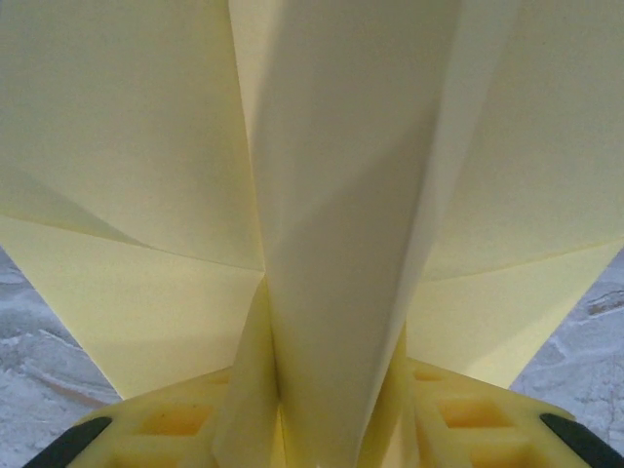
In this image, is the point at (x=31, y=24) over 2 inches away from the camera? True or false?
true
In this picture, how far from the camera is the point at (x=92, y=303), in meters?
0.084 meters
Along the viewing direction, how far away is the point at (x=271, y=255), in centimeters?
8.4 centimeters
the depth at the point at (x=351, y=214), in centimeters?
7.3 centimeters
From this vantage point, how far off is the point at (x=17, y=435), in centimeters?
8.7 centimeters
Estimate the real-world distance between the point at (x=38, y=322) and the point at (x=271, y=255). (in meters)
0.053 meters
